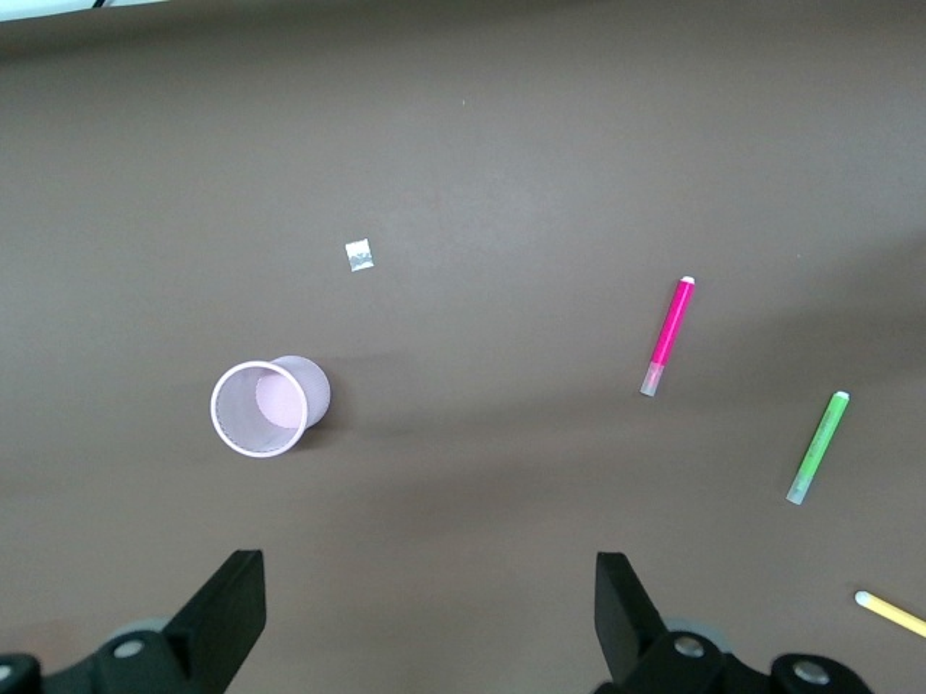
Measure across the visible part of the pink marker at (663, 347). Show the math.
Physical size ≈ 13.0 cm
Edges: (646, 393), (690, 277)
Size in the image = sqrt((690 - 646)^2 + (393 - 277)^2) = 124 px
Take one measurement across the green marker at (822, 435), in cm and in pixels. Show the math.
Physical size ≈ 13.2 cm
Edges: (792, 502), (843, 392)
Size in the image = sqrt((843 - 792)^2 + (502 - 392)^2) = 121 px
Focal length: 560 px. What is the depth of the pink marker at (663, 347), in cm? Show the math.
Depth = focal length * physical size / size in the image = 560 * 13.0 / 124 = 58.7 cm
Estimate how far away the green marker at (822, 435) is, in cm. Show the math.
Depth = focal length * physical size / size in the image = 560 * 13.2 / 121 = 61.1 cm
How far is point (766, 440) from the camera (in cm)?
60.8
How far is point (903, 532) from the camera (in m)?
0.617
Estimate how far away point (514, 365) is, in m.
0.601
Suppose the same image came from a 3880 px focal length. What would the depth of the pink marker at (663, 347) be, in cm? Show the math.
Depth = focal length * physical size / size in the image = 3880 * 13.0 / 124 = 406.8 cm
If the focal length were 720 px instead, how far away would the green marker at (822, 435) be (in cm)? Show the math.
Depth = focal length * physical size / size in the image = 720 * 13.2 / 121 = 78.5 cm
